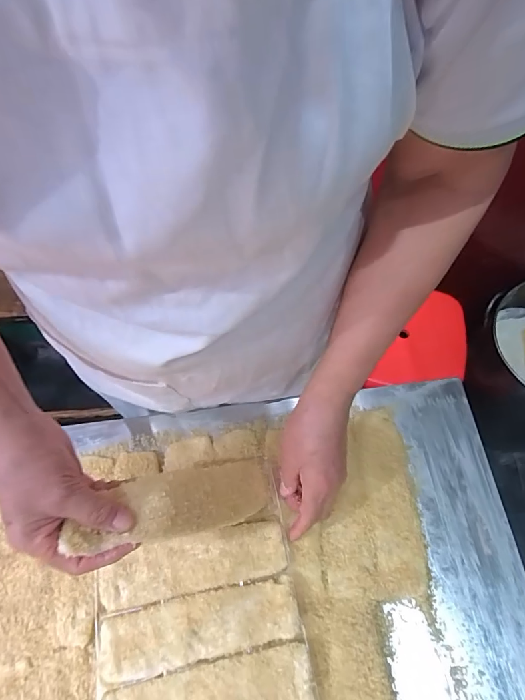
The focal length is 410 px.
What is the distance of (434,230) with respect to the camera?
333 millimetres

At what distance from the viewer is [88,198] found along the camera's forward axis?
0.185 meters

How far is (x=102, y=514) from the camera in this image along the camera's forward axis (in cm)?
32.7

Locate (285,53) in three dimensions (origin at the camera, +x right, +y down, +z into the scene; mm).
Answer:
(9, -101, 151)

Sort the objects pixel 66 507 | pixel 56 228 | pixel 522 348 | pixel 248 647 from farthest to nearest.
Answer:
pixel 522 348, pixel 248 647, pixel 66 507, pixel 56 228

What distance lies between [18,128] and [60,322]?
0.219 metres

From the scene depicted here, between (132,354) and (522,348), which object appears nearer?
(132,354)

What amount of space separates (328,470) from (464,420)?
229 millimetres

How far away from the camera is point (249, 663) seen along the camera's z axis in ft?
1.219

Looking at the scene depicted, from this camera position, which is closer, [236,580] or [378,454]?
[236,580]

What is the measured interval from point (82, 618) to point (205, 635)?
129 mm

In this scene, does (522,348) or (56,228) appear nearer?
(56,228)

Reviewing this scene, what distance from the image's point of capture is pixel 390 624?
1.299ft

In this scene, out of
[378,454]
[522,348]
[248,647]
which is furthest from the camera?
[522,348]

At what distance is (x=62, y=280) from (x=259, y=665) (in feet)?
1.240

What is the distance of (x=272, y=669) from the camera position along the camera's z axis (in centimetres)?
36.9

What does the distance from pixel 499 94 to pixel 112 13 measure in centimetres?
20.0

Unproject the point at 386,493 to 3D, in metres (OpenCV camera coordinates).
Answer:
(0.142, 0.165, 0.446)

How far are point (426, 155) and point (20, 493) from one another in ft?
1.270

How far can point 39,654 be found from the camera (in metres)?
0.404

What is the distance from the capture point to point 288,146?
17.3 cm

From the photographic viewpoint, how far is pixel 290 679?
0.364 m

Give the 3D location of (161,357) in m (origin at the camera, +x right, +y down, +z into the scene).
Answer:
(-0.079, 0.009, 0.336)
